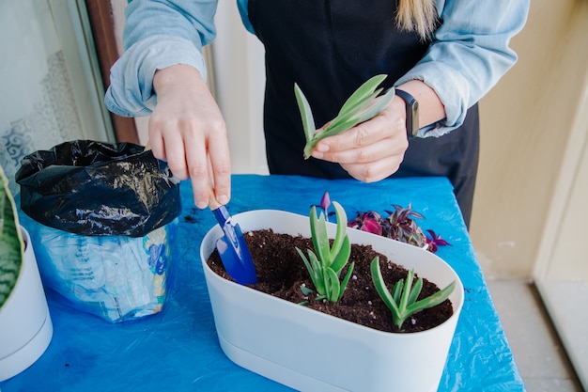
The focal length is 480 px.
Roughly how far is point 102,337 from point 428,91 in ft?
1.88

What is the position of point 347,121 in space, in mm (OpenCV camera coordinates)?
(60, -84, 547)

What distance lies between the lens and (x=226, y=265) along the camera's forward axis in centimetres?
61

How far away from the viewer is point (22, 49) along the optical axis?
0.92 metres

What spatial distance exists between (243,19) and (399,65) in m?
0.34

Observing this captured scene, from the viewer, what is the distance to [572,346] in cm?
145

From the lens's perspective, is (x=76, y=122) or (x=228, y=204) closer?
(x=228, y=204)

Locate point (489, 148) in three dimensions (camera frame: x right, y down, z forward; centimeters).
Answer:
(62, -15, 152)

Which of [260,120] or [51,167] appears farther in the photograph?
[260,120]

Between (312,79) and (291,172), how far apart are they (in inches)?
9.3

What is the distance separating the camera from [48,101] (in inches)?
39.6

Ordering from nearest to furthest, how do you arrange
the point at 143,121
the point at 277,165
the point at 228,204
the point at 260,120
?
the point at 228,204 < the point at 277,165 < the point at 143,121 < the point at 260,120

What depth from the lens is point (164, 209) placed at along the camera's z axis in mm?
641

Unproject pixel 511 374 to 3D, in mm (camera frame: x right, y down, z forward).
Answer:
(270, 222, 601)

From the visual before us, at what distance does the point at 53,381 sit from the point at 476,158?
890 millimetres

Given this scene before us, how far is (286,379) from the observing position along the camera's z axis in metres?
0.59

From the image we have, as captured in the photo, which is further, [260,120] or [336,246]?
[260,120]

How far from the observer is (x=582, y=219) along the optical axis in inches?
59.7

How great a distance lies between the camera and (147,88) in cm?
69

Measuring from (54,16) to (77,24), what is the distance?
0.09 metres

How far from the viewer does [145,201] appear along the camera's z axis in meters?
0.61

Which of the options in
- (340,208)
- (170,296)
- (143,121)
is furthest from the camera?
(143,121)

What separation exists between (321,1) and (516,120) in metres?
0.89
